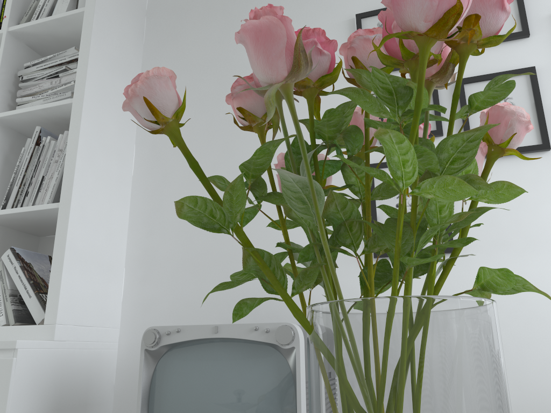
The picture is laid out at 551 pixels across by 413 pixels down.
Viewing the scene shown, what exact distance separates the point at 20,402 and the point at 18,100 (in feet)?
3.61

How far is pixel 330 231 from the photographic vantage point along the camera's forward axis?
554 millimetres

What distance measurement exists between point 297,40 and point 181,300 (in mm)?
1402

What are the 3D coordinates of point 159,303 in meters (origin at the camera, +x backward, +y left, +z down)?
(-1.66, 0.40, 0.34)

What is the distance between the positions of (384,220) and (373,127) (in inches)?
41.8

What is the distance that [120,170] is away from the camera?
1.77 meters

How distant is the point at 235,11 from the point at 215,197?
5.49 ft

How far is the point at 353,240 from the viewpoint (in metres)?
0.43

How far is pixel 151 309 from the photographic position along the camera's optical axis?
166 cm

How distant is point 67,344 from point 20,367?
7.0 inches

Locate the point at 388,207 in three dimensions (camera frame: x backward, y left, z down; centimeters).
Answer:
(-42, -10, 0)

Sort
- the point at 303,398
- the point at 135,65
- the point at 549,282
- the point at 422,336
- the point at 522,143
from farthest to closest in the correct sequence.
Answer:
the point at 135,65 > the point at 522,143 > the point at 549,282 > the point at 303,398 > the point at 422,336

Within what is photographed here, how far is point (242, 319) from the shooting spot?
5.07ft

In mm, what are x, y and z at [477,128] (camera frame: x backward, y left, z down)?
(-360, -152, -59)

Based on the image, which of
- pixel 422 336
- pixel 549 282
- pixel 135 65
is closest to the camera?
pixel 422 336

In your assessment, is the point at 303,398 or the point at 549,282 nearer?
the point at 303,398

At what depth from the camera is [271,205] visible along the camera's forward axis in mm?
1626

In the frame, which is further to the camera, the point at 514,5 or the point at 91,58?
the point at 91,58

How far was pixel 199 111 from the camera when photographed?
1.83 meters

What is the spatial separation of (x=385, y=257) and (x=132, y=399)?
0.95 metres

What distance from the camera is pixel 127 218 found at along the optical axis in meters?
1.79

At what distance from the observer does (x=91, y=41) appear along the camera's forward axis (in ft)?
5.54

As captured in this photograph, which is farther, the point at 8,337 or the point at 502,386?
the point at 8,337
